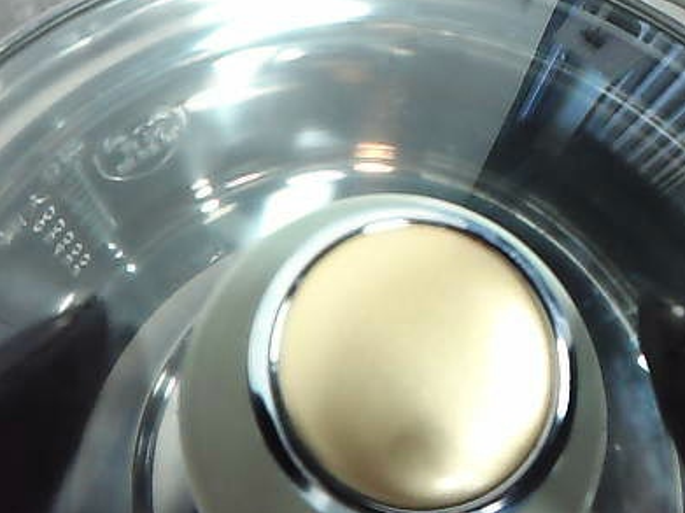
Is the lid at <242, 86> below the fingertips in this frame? no
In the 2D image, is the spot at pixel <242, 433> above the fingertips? no
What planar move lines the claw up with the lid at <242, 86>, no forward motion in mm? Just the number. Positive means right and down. [-36, -13]
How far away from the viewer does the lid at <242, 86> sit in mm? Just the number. 219
